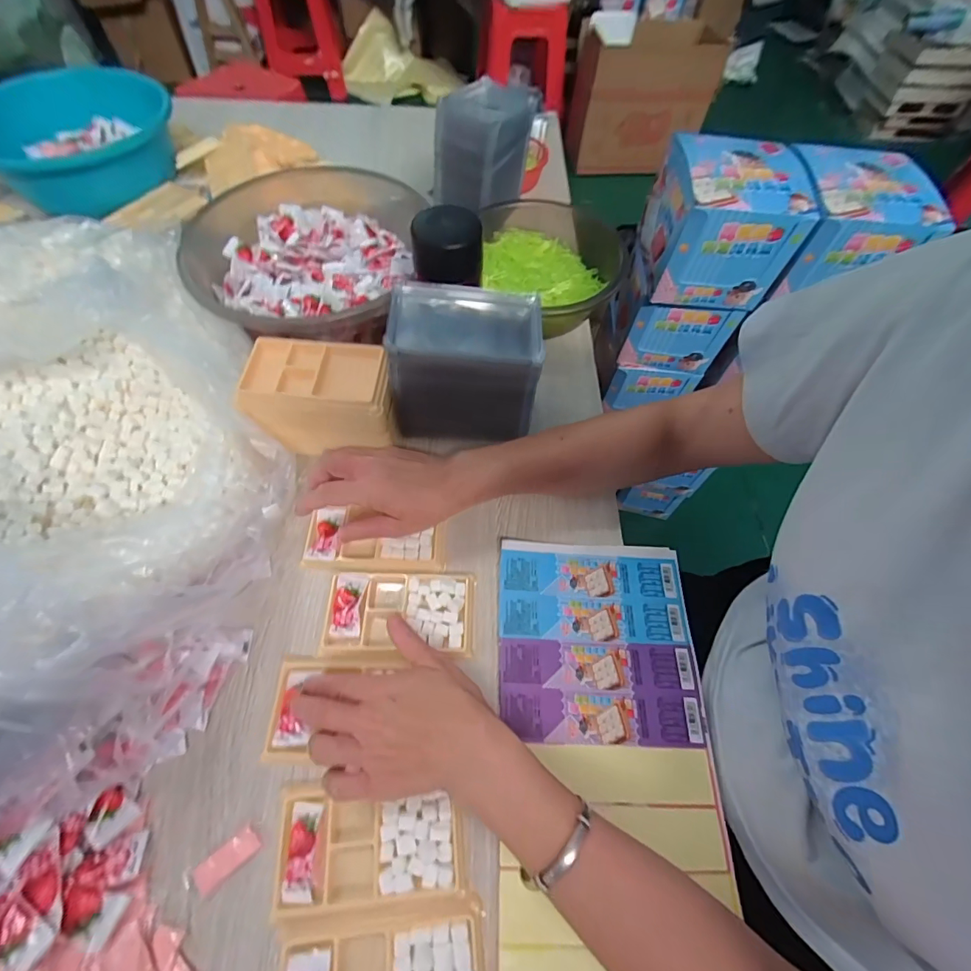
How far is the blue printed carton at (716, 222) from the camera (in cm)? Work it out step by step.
Endpoints: (641, 222), (818, 222)
Physical size ≈ 23.3 cm
Size in pixels = 818 − 641 = 177 px
Focal length ≈ 450 px
Distance = focal length × physical size ÷ size in pixels = 450 × 23.3 ÷ 177 = 59.2 cm
